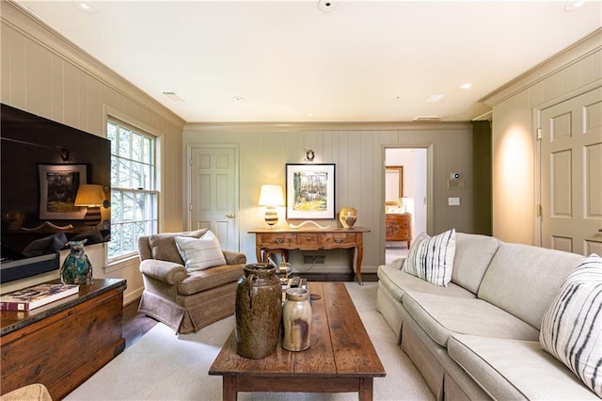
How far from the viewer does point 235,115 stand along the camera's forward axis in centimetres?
423

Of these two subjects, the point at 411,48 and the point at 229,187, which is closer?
the point at 411,48

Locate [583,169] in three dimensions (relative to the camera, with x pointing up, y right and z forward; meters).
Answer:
(0.25, 2.36, 2.39)

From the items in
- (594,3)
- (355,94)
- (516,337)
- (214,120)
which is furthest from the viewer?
(214,120)

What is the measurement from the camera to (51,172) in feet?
6.80

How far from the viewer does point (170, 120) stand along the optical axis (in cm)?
420

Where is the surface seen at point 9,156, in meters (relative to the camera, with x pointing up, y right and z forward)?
(0.27, -1.82, 1.79)

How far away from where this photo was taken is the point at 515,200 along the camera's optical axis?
3127mm

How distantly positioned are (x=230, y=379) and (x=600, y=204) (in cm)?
297

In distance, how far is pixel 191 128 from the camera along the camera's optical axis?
15.3ft

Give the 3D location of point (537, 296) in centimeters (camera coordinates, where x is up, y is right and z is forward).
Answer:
(-54, 135, 163)

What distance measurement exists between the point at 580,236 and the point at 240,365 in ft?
9.54

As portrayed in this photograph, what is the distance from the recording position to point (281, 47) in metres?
2.34

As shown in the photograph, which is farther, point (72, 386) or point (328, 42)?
point (328, 42)

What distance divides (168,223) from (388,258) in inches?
171

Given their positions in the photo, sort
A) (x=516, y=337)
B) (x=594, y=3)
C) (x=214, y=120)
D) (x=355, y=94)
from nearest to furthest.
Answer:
(x=516, y=337), (x=594, y=3), (x=355, y=94), (x=214, y=120)

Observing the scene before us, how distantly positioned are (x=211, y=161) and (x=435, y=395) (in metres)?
4.17

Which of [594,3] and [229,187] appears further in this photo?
[229,187]

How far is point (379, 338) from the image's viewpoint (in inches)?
93.9

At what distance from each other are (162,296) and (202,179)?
94.8 inches

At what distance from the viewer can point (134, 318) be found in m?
2.80

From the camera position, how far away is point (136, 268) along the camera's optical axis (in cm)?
341

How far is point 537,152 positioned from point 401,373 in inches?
99.6
